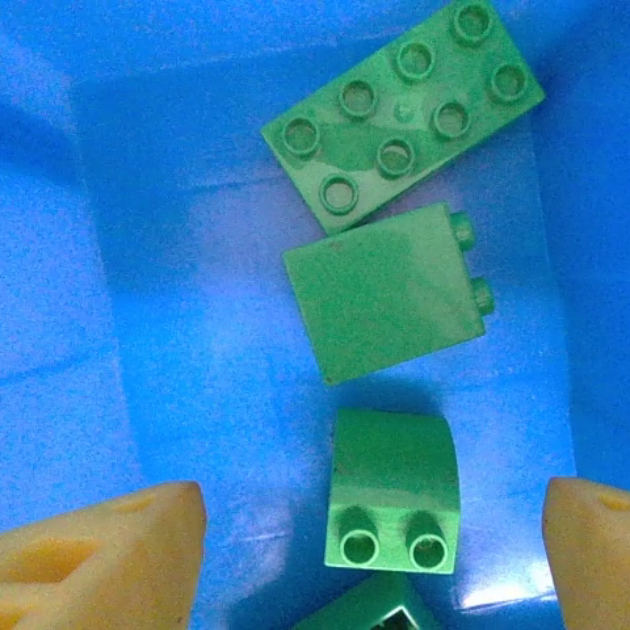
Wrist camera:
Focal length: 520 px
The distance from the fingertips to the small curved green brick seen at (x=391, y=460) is 3.8 cm.
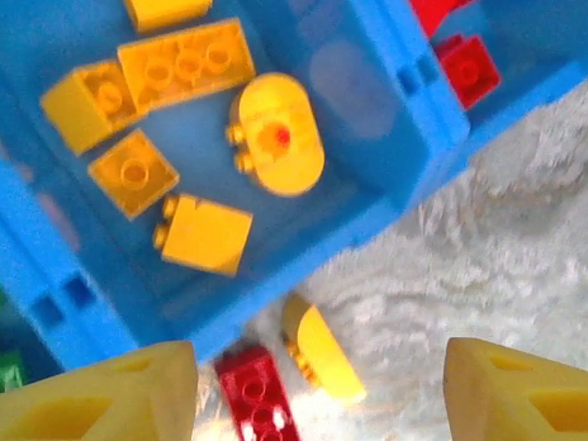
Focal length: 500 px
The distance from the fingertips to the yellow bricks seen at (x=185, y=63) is 20.2 cm.
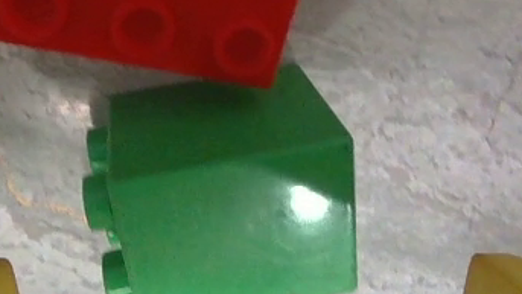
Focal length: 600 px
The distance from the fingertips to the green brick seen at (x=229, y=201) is 1.4 cm.
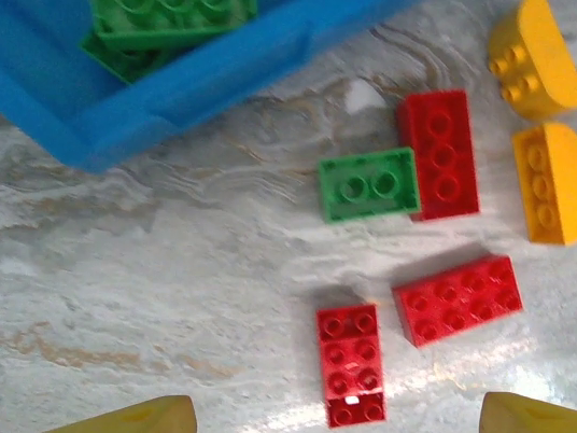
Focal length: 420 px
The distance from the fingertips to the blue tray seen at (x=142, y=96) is 14.3 cm.
